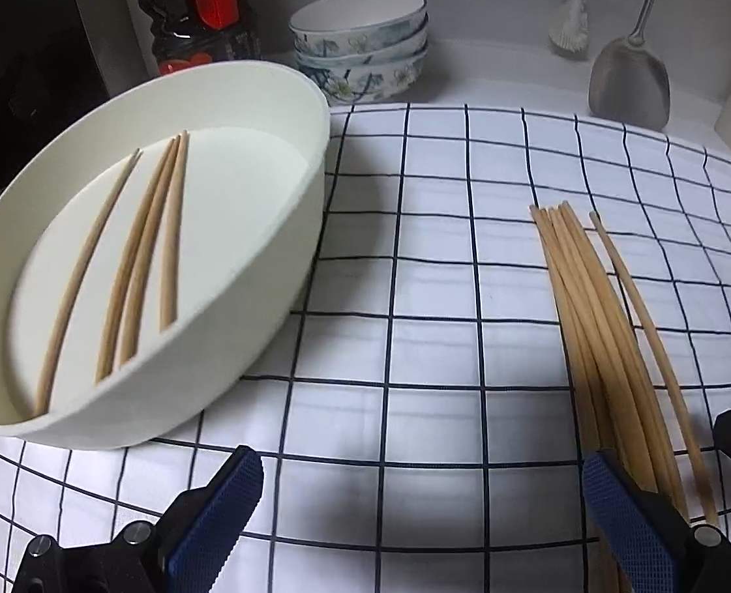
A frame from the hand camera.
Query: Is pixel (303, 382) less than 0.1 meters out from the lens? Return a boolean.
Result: False
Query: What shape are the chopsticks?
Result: Long, thin and straight
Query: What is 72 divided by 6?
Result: 12
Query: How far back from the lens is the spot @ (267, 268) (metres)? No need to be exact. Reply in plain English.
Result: The spot @ (267, 268) appears at a camera distance of 0.15 meters.
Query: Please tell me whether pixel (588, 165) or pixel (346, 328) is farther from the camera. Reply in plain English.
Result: In terms of distance to the camera, between pixel (588, 165) and pixel (346, 328) the larger belongs to pixel (588, 165).
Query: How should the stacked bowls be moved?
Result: Grip the stack low and keep it level so the bowls don't slide or chip.
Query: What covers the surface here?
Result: A white cloth with black grid lines
